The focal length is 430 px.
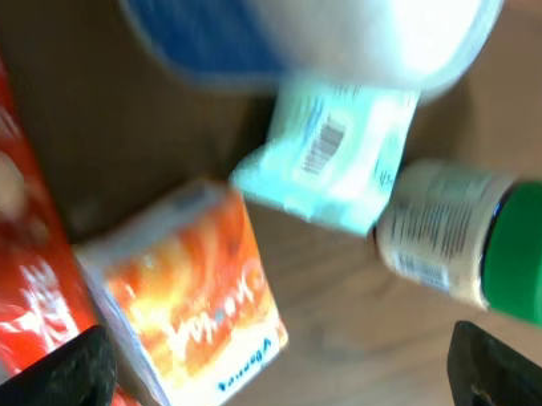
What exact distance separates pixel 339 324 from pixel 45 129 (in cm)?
16.9

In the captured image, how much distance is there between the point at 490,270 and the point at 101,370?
0.159 m

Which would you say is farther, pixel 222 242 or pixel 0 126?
pixel 222 242

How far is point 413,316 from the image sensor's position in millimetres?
277

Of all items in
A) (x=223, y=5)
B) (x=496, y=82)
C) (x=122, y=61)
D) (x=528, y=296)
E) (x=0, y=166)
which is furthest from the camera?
(x=496, y=82)

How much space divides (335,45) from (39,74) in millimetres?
85

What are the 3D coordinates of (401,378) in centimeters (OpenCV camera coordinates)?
(8.7, 11.7, 28.4)

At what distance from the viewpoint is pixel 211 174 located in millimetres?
162

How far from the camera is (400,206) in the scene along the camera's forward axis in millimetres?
213

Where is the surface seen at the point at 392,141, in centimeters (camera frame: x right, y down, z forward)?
(5.3, -2.7, 18.6)

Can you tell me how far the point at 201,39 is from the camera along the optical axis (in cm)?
10.8

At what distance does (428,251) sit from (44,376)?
172 millimetres

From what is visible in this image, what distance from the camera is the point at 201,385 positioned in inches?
5.68

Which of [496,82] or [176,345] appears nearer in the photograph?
[176,345]

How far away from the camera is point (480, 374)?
3.18 inches

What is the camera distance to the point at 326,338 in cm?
22.5

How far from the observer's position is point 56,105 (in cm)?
12.5

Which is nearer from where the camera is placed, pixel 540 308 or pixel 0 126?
pixel 0 126

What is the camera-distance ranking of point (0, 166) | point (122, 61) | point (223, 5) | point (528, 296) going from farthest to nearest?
point (528, 296) → point (122, 61) → point (0, 166) → point (223, 5)

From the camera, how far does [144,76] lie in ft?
0.454

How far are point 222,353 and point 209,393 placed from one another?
0.015 metres

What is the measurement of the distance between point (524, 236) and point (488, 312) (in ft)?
0.665

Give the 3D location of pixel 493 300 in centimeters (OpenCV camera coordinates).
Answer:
(9.7, 4.3, 18.6)
